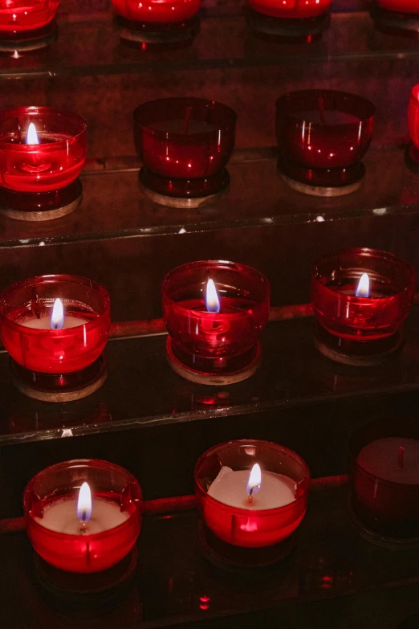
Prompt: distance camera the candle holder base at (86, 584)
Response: 30.6 in

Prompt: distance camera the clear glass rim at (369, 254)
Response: 32.3 in

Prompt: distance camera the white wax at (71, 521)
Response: 30.6 in

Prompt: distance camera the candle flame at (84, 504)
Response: 30.1 in

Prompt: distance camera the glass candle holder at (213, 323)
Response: 29.5 in

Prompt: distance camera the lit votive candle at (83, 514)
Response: 30.1 in

